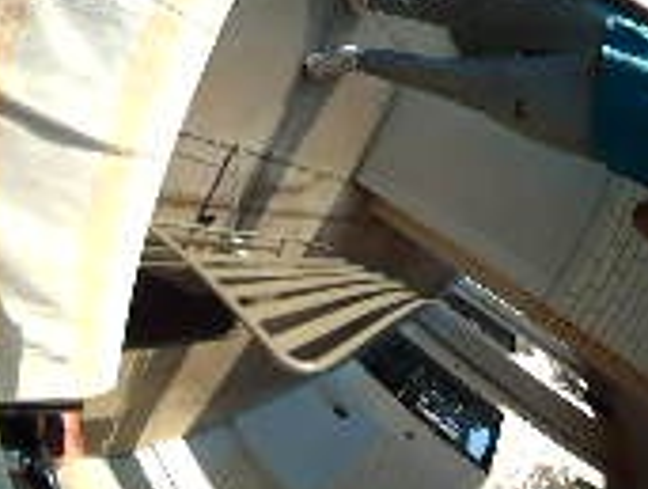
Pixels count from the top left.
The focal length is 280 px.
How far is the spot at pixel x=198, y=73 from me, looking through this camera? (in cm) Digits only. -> 11.0
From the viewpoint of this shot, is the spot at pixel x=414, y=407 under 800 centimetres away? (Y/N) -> Y.
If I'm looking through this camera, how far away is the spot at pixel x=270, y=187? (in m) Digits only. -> 1.202
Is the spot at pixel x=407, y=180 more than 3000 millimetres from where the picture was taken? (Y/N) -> N.
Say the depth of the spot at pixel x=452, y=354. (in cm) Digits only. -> 592.3
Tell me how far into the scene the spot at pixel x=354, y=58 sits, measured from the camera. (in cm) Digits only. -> 90.4
